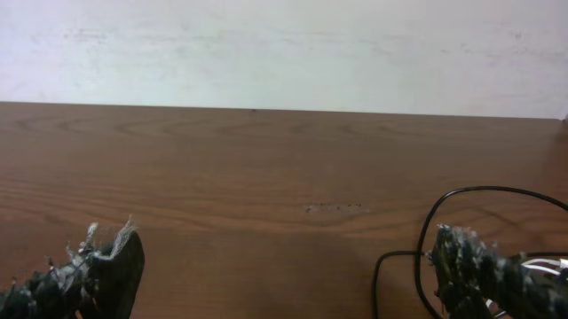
- Let me know the depth of point (424, 155). (in metres)
- Roughly 0.460 metres.
- Does the camera see point (531, 172) at a greater distance than point (86, 19)?
- No.
- What's the camera depth reading for point (107, 98)? (in metres)
- Roughly 0.604 metres.
- Find the distance between point (230, 69) and point (86, 19). (in metres)
- Roughly 0.275 metres.
- Quick one: depth of point (117, 33)? (in metres)
- Roughly 0.535 metres.
- Taking depth into account, what's the distance between point (260, 79) and point (531, 172)? (in metres)
- Roughly 0.471 metres.
